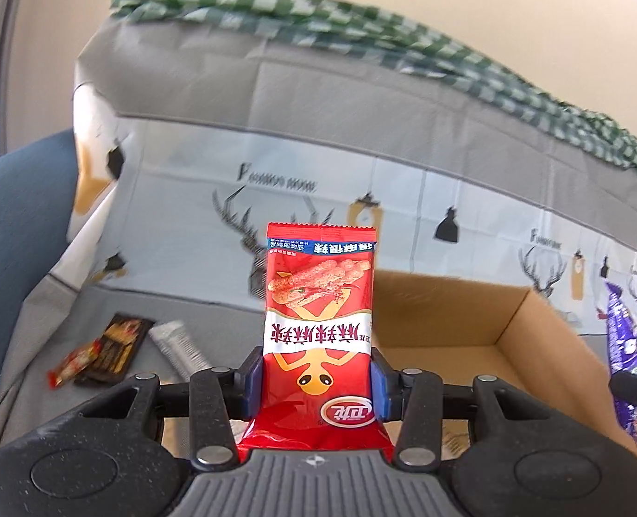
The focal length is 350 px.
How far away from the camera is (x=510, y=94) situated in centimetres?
56.9

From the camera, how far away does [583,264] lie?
2.348 feet

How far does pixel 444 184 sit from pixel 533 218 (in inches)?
10.05

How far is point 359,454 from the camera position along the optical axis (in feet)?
0.199

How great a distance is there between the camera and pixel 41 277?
0.267m

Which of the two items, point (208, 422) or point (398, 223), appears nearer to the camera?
point (208, 422)

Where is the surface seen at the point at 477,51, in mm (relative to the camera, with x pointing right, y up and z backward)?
(386, 510, -663)

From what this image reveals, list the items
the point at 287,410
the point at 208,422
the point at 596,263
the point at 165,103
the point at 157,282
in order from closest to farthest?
the point at 208,422
the point at 287,410
the point at 157,282
the point at 165,103
the point at 596,263

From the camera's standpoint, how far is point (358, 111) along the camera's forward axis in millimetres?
541

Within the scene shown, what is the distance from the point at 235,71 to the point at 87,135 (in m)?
0.264

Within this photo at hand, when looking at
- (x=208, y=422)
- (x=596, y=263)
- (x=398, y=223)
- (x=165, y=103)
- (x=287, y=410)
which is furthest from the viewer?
(x=596, y=263)

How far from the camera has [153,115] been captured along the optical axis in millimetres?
470

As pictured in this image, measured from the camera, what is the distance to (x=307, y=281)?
0.524 feet

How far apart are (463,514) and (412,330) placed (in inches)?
14.16

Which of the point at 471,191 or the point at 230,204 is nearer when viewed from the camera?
the point at 230,204

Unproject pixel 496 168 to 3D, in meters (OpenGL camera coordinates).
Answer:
(0.359, 0.185, -0.613)

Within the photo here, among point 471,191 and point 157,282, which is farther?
point 471,191

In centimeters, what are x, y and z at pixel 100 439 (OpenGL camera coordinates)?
(-4.8, -3.9, -5.6)

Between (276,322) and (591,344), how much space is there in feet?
2.480

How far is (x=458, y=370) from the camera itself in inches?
15.09

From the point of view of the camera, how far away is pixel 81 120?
329 millimetres

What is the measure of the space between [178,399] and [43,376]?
11.30 inches

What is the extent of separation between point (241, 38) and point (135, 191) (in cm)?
30.3
